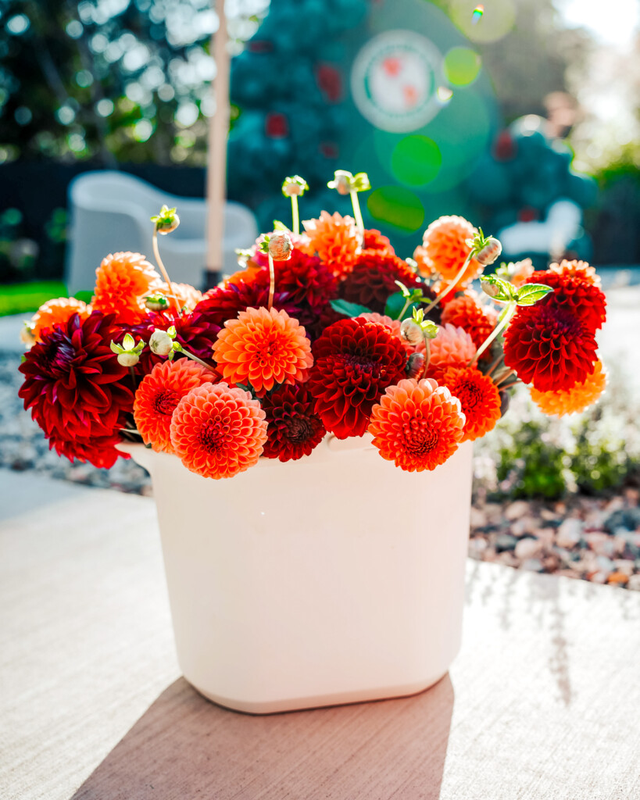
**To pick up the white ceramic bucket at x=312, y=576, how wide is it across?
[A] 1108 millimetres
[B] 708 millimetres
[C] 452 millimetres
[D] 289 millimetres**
[D]

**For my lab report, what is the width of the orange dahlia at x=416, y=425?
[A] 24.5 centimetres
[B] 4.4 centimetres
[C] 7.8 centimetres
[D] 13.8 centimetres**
[C]

